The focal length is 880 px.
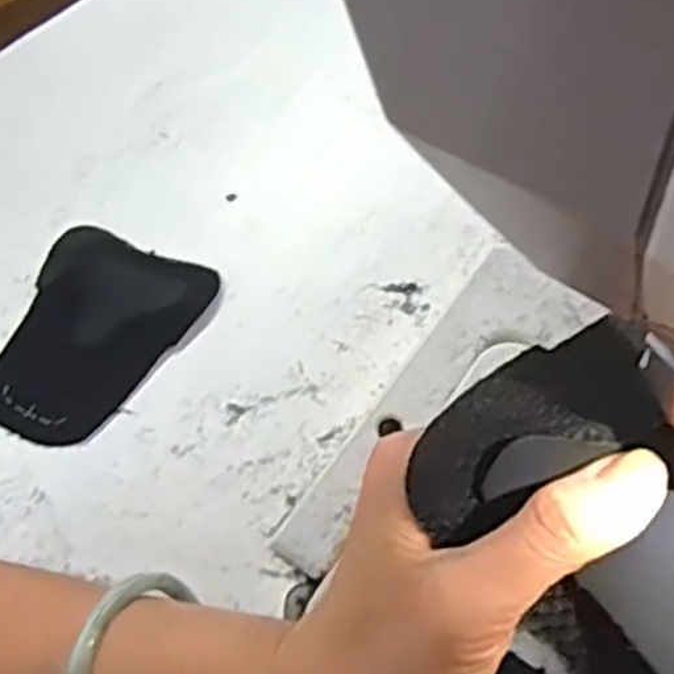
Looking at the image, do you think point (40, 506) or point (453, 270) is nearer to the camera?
point (40, 506)

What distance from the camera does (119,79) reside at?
1.932ft

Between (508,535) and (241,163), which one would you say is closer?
(508,535)

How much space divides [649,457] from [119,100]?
0.46 m

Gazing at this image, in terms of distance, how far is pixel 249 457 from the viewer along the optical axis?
44.5 centimetres

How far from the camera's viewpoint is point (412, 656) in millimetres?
226

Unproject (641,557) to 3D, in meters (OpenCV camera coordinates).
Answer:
(0.073, 0.051, 0.224)

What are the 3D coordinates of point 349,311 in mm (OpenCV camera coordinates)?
(6, -16, 493)

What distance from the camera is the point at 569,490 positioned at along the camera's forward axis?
22.7 centimetres

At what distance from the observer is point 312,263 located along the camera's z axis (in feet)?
1.67

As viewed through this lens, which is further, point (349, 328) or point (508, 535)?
point (349, 328)

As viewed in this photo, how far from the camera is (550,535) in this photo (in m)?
0.22

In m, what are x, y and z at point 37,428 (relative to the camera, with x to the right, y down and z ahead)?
(-0.153, 0.045, 0.451)

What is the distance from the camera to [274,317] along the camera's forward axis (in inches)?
19.24

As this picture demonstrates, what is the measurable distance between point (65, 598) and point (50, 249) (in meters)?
0.25

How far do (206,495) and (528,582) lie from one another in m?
0.24

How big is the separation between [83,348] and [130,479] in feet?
0.26

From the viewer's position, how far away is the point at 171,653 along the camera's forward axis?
27.7 cm

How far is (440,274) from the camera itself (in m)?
0.51

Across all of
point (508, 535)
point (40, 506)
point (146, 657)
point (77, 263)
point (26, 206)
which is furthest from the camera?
point (26, 206)

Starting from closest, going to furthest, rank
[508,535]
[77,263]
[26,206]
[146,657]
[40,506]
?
[508,535], [146,657], [40,506], [77,263], [26,206]

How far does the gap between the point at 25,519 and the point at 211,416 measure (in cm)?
10.0

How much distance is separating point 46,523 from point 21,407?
0.06 m
